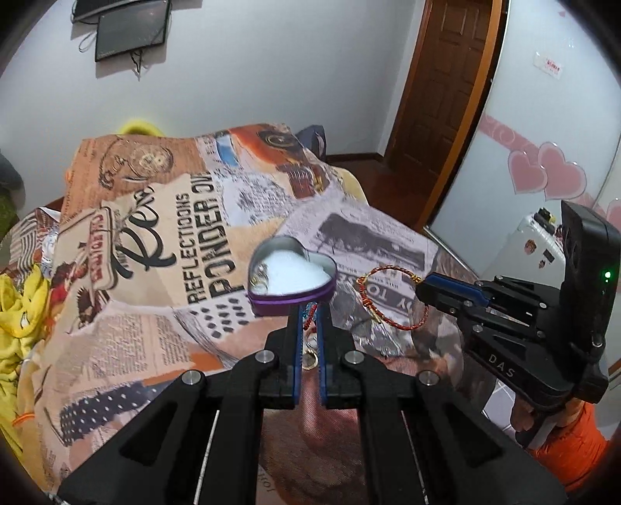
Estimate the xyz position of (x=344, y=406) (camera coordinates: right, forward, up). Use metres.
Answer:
(0.011, 0.065, -0.050)

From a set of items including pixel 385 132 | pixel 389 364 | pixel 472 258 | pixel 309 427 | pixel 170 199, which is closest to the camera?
pixel 309 427

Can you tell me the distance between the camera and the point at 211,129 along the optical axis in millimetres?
1231

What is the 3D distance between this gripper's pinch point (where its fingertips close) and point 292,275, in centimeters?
13.8

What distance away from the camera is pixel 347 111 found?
1.659 m

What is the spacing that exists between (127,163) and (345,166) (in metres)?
1.802

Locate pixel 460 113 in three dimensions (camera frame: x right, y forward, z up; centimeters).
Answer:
(112.1, 131.1, 102.6)

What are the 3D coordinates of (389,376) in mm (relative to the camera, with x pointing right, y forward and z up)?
(27, 70, -42)

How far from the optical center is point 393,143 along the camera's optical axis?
6.481 feet

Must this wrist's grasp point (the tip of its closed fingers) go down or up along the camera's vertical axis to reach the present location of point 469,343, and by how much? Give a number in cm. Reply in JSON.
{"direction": "down", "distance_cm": 2.1}

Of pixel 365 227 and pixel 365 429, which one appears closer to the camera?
pixel 365 429

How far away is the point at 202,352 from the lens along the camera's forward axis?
0.188 m

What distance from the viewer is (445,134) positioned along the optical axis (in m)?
1.494

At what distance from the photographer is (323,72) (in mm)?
1309

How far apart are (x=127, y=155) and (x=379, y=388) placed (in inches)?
26.80

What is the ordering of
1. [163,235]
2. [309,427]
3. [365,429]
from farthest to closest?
[163,235]
[309,427]
[365,429]

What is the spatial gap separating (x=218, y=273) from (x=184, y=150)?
53.7cm

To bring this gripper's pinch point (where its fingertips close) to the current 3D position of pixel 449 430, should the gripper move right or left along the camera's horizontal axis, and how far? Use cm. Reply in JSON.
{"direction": "right", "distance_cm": 3.7}

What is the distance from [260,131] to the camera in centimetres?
72.9

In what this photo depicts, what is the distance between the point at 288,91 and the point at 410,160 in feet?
3.945

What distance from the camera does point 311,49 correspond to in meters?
1.137

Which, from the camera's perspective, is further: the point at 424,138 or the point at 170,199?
the point at 424,138

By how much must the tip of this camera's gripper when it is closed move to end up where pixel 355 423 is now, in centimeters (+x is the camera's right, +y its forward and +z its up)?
(3.8, 3.1, -11.2)

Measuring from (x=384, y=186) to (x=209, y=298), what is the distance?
73.39 inches

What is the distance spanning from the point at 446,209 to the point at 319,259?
3.860 ft

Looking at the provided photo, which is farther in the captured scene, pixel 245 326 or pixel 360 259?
pixel 360 259

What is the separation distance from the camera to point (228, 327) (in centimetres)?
22.7
